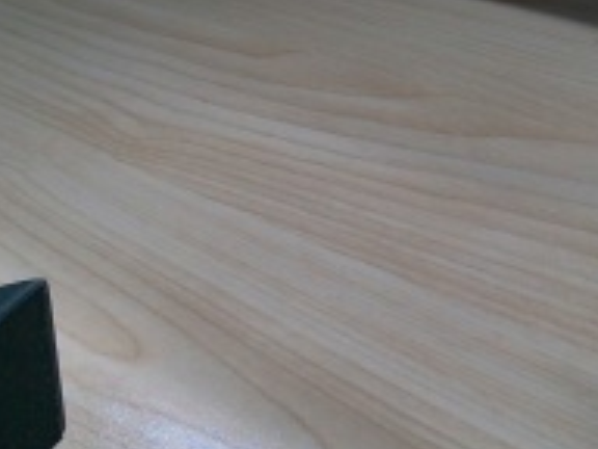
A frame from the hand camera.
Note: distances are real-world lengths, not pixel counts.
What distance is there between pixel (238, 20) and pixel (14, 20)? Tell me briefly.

roughly 10.8 cm

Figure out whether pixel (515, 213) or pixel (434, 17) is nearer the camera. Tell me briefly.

Pretty sure it's pixel (515, 213).

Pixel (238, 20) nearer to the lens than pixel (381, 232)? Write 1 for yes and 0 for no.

0

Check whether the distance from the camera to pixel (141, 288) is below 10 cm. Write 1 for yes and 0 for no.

0

